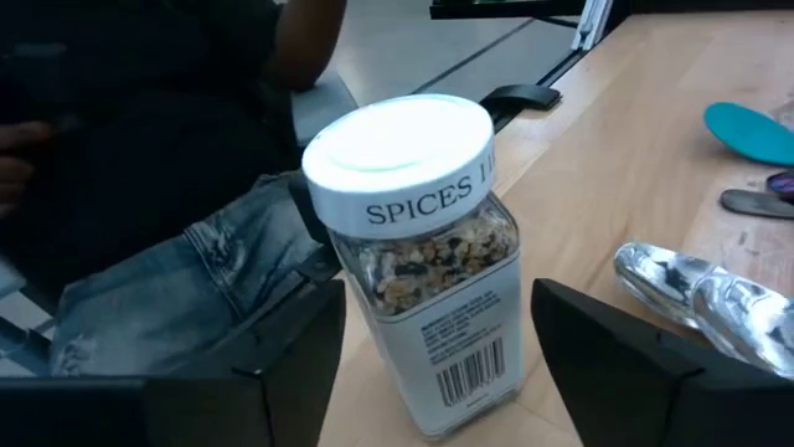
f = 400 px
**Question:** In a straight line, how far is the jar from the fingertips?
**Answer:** From the end effector fingertips to the jar it is 1.3 centimeters.

